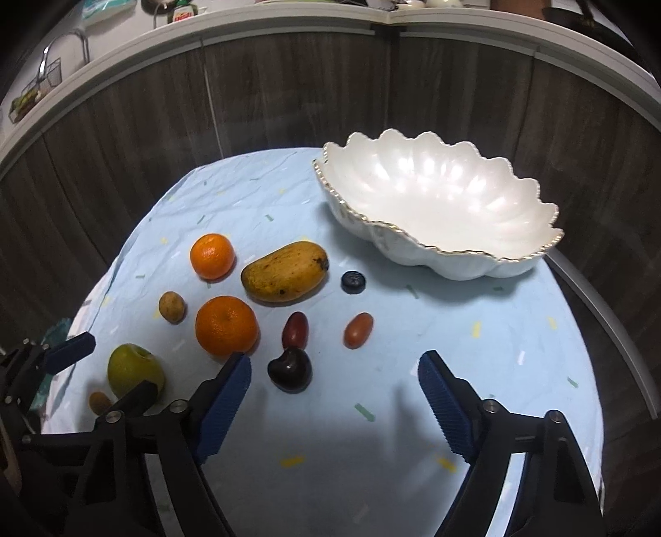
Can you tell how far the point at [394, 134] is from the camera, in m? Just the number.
0.325
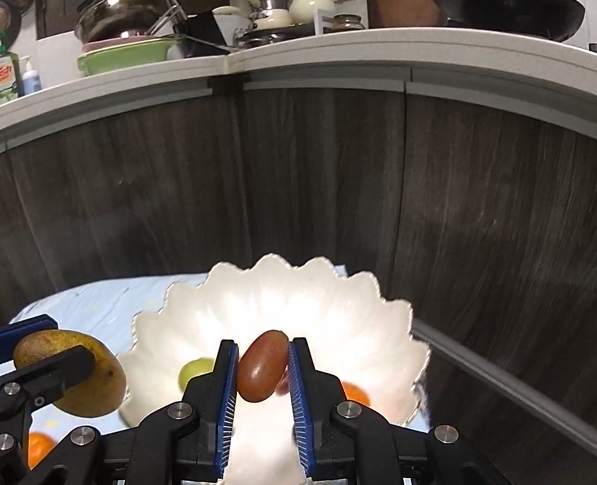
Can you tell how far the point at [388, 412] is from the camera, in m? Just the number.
0.231
